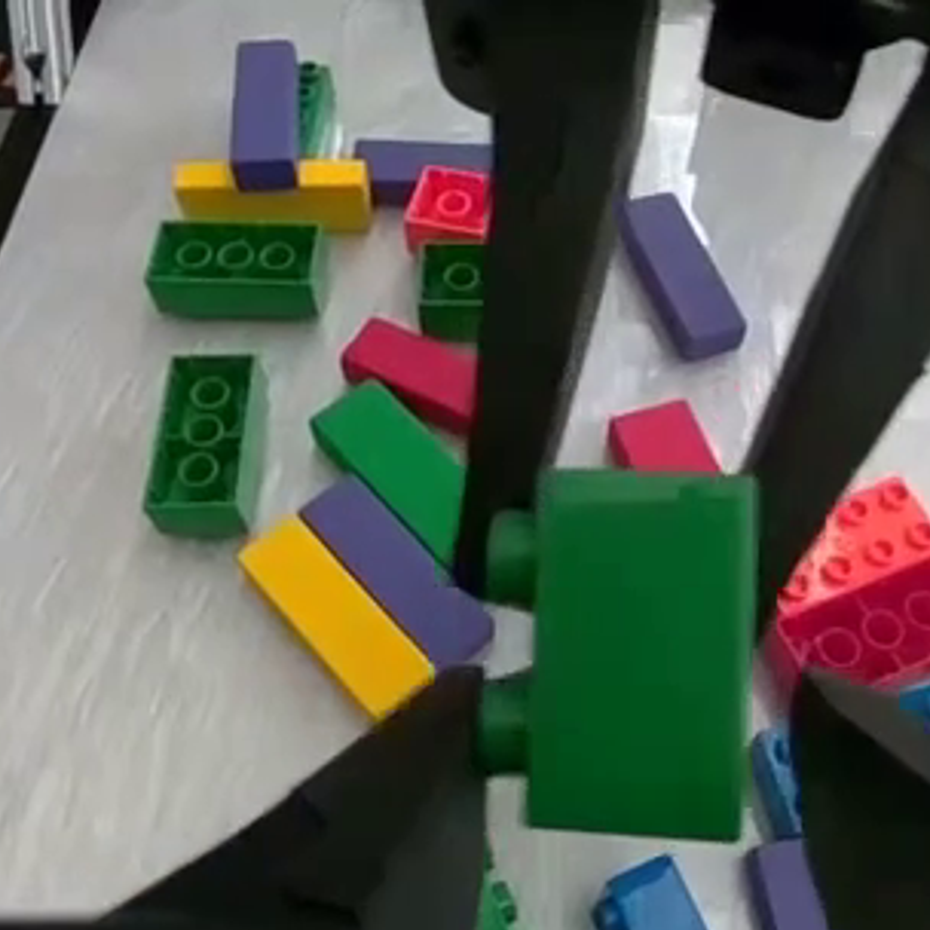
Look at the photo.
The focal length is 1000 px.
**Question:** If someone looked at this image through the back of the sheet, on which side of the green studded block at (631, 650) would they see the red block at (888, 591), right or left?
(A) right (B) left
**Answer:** (B)

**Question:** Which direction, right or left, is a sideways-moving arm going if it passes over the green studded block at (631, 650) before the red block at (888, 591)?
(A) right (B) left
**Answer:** (A)

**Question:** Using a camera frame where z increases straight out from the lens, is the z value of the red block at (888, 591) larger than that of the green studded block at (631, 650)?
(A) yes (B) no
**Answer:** (A)

